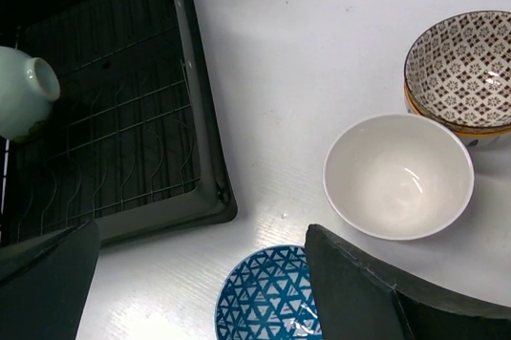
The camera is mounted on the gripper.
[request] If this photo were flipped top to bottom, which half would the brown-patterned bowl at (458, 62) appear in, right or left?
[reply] Right.
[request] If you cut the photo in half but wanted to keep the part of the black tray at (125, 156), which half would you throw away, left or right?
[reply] Right.
